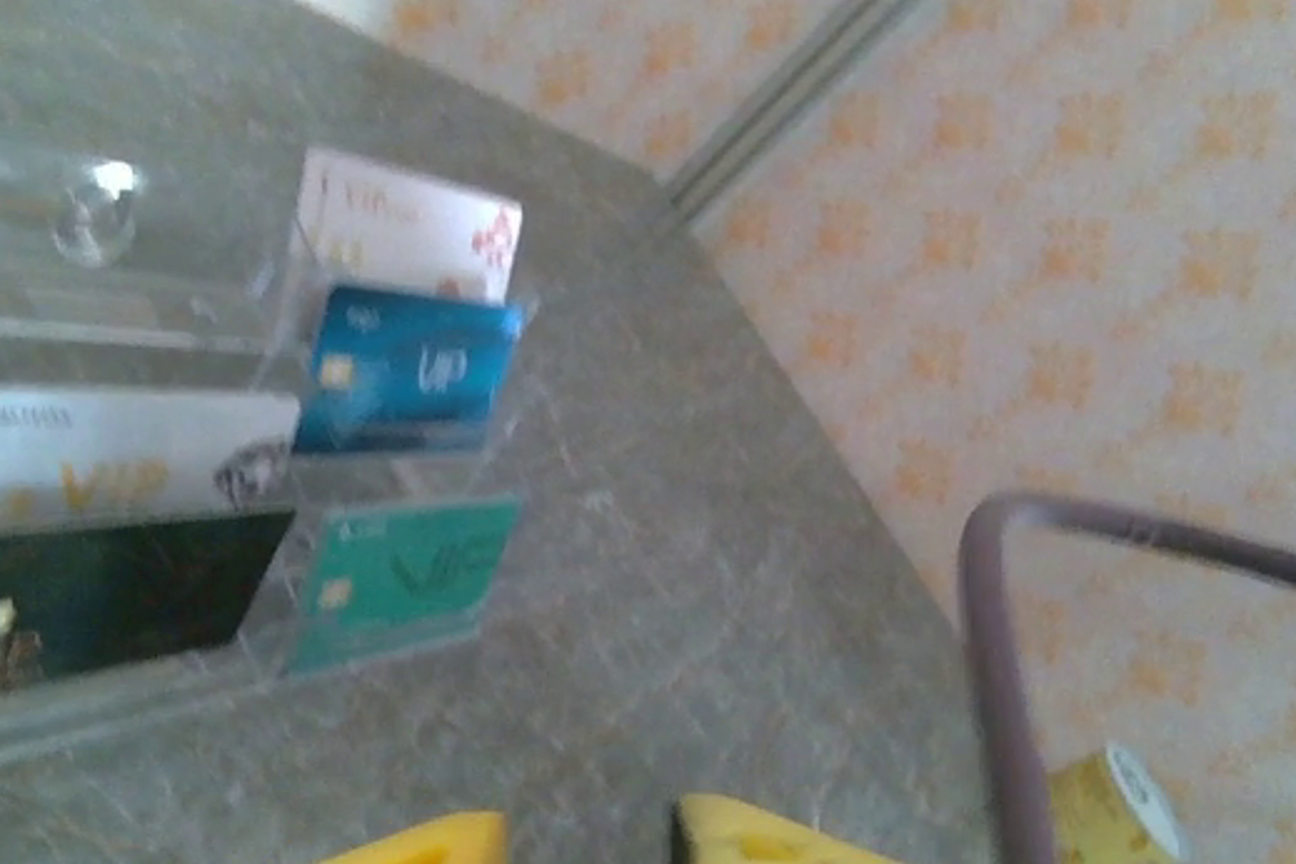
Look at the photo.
From where the picture was taken, the white card at pixel (410, 223) is about 30.4cm away.
Between the black card at pixel (106, 593) and the teal-green card at pixel (405, 578), the object deeper in the scene is the teal-green card.
Looking through the camera, the bright blue card at pixel (410, 368) is about 30.8cm away.
Measured across, the bright blue card at pixel (410, 368) comes to 5.2cm.
The span of the white card at pixel (410, 223) from edge to edge is 3.6cm.
The direct distance between the silvery card at pixel (96, 443) and the bright blue card at pixel (410, 368) works out to 10.7cm.
